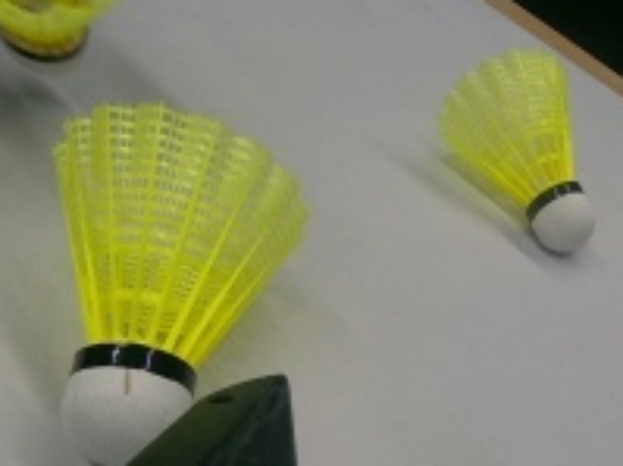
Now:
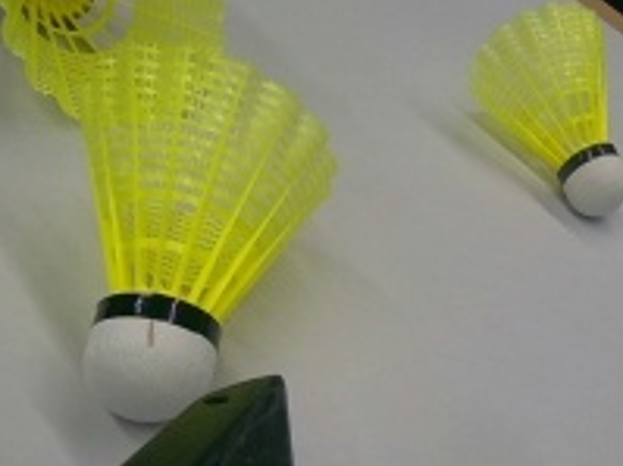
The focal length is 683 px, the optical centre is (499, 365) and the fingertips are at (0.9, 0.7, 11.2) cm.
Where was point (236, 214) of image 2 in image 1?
[210, 263]
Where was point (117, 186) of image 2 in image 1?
[93, 240]
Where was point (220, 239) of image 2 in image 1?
[195, 287]
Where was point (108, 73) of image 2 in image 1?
[83, 134]
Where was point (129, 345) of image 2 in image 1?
[106, 394]
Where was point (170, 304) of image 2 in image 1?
[146, 354]
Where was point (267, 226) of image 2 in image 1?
[241, 274]
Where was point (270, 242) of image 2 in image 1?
[244, 288]
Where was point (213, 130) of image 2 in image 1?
[186, 185]
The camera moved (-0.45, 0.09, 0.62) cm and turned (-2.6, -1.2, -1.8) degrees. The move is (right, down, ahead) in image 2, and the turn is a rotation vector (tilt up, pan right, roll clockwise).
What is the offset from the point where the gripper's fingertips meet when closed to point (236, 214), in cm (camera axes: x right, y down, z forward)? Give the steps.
In image 1: (210, 263)
Lens distortion: small
Without the rotation = (210, 263) rotated by (2.6, 1.2, 1.8) degrees = (228, 223)
Shift in y = 223 − 214 = 9 px, too small to triangulate
Estimated depth ≈ 16.1 cm
Right of the camera = (x − centre x) × depth ÷ focal length = (236 − 499) × 16.1 ÷ 683 = -6.2 cm
Down from the camera = (y − centre y) × depth ÷ focal length = (214 − 365) × 16.1 ÷ 683 = -3.6 cm
Offset = (right, down, depth) − fingertips = (-6.2, -3.6, 16.1) − (0.9, 0.7, 11.2) = (-7.1, -4.3, 4.9) cm
Between the fingers? no
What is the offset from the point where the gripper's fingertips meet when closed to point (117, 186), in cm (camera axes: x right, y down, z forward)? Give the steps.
In image 1: (93, 240)
Lens distortion: small
Without the rotation = (93, 240) rotated by (2.6, 1.2, 1.8) degrees = (113, 197)
Shift in y = 197 − 186 = 11 px
Pixels from centre = 197 − 365 = -168 px
Depth = (focal length × move down − pixels from centre × move ahead) ÷ shift = (683 × 0.09 − (-168) × 0.62) ÷ 11 = (61.47 − (-104.16)) ÷ 11 = 165.63 ÷ 11 = 15.1 cm
Right of the camera = (x − centre x) × depth ÷ focal length = (117 − 499) × 15.1 ÷ 683 = -8.4 cm
Down from the camera = (y − centre y) × depth ÷ focal length = (186 − 365) × 15.1 ÷ 683 = -4.0 cm
Offset = (right, down, depth) − fingertips = (-8.4, -4.0, 15.1) − (0.9, 0.7, 11.2) = (-9.3, -4.7, 3.9) cm
Between the fingers? no
